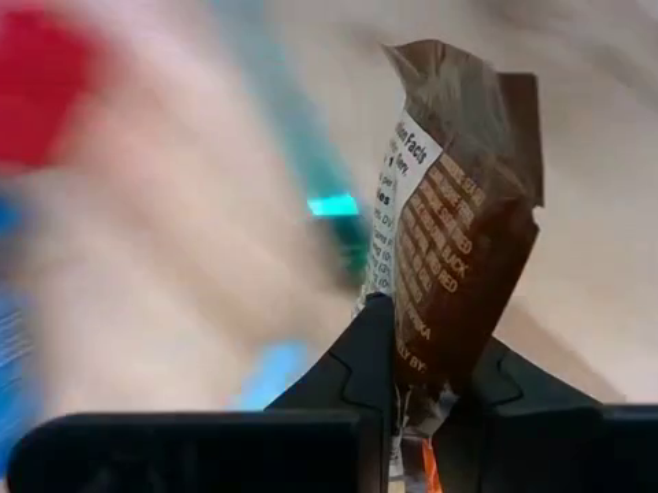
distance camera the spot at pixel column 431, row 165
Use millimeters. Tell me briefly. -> Somewhere near 82 mm.
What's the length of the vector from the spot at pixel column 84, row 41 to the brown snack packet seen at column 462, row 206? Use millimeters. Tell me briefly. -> Close to 182 mm.
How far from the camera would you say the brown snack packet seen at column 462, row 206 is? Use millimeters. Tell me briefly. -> Somewhere near 70 mm.
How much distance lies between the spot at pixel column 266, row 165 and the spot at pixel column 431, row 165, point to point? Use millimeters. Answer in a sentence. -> It comes to 110 mm.
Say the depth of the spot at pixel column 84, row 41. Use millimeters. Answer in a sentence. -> It's about 186 mm away.
